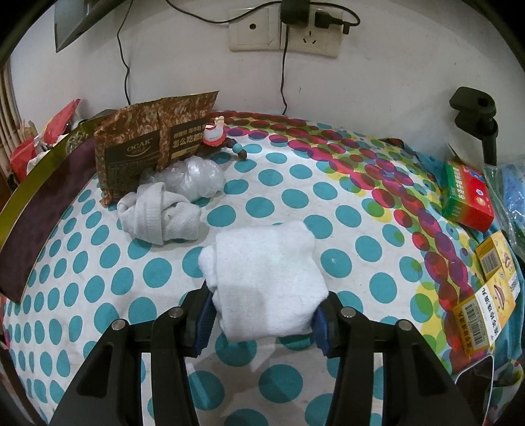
<question>Q: distance between the white cloth located at (266, 281) and the brown snack packet located at (141, 136)? Use cm. A rough figure will do. Number only.</question>
<answer>13</answer>
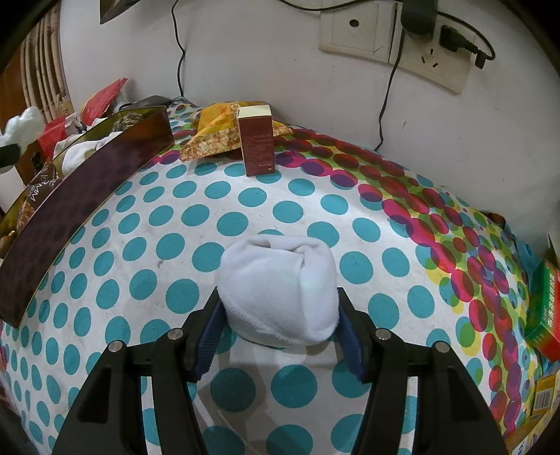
<question>Q: distance between the yellow snack bag located at (216, 134) and the small brown box located at (253, 119)? Use cm. A rough figure will do. Number only.</question>
<answer>6</answer>
